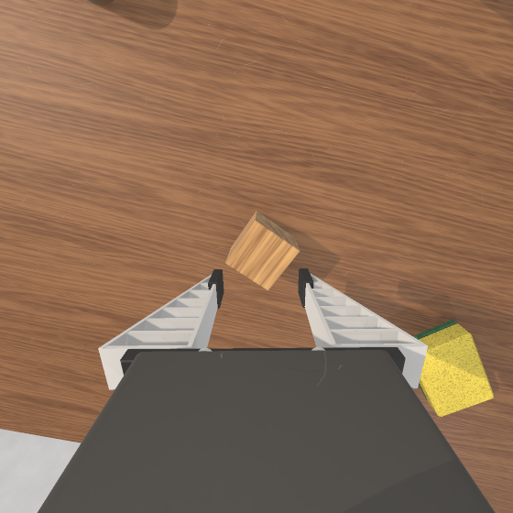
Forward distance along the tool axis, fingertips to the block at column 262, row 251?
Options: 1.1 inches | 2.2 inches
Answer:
2.2 inches
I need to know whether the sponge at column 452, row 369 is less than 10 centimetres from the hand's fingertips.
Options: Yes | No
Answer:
No
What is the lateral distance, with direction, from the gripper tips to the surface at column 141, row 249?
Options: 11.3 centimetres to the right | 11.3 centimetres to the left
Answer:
11.3 centimetres to the left
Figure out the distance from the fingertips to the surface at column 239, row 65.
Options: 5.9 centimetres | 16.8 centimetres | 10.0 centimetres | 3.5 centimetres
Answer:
16.8 centimetres
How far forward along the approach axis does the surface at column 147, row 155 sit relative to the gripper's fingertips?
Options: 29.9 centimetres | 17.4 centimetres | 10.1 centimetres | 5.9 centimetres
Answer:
10.1 centimetres
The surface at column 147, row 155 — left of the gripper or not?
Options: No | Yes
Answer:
Yes
